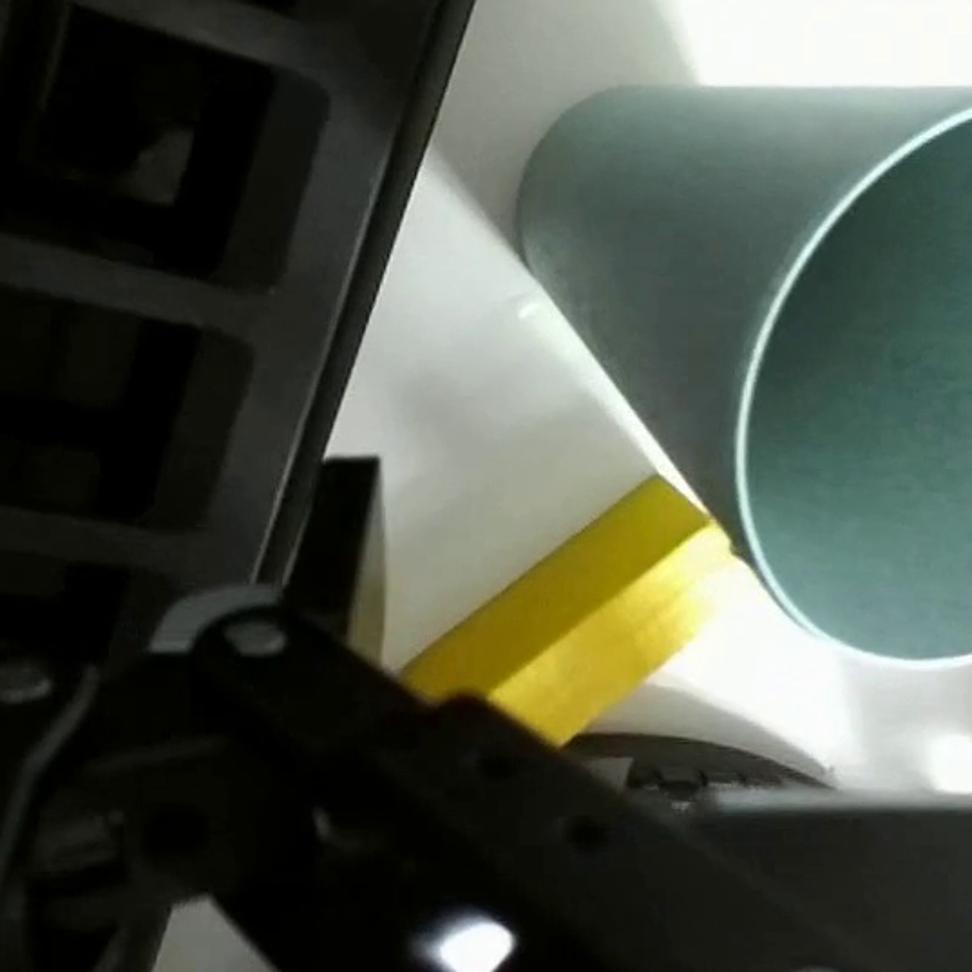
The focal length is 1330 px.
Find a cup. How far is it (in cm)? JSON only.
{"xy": [891, 286], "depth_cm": 27.0}
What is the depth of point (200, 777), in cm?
11.3
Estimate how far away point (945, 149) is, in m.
0.240
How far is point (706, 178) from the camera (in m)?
0.209
